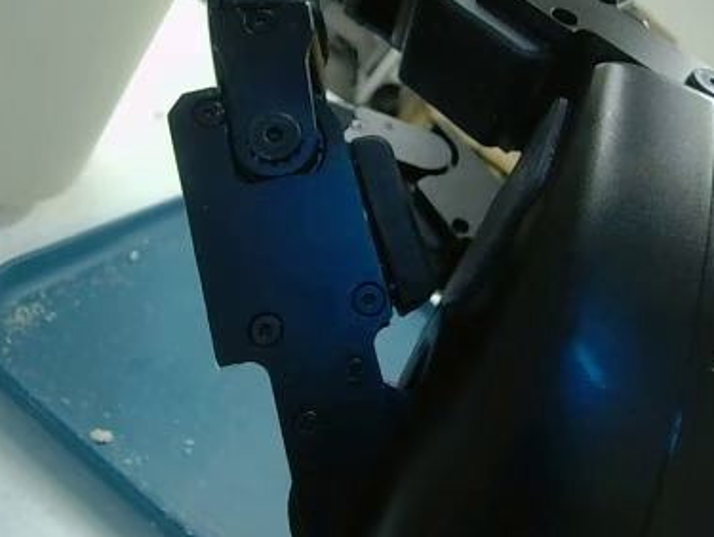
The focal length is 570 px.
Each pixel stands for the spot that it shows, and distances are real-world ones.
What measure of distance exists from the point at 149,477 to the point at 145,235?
0.093m

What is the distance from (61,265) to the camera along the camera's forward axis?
0.193m

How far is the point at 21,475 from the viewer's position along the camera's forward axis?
0.150 metres

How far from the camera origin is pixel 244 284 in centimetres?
7.6

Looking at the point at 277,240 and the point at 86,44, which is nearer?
the point at 277,240

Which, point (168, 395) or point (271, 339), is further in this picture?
point (168, 395)

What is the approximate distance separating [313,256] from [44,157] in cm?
15.2

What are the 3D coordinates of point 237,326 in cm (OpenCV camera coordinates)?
(-1.5, 0.7, 7.7)

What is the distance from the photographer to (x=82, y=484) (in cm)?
15.6

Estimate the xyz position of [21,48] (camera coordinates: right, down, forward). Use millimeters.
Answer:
(-92, -61, 161)

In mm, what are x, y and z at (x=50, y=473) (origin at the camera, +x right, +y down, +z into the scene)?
(-73, 49, 154)

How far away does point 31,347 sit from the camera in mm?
169

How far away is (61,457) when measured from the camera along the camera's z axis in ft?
0.516

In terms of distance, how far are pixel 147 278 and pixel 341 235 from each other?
0.505ft

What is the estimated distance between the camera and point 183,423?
7.19 inches

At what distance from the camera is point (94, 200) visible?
8.90 inches

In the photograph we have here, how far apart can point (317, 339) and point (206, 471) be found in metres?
0.118

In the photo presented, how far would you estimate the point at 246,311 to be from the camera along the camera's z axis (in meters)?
0.077

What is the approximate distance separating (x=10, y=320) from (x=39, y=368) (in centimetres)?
1.7

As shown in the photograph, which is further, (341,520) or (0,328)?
(0,328)

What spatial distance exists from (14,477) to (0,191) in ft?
0.292
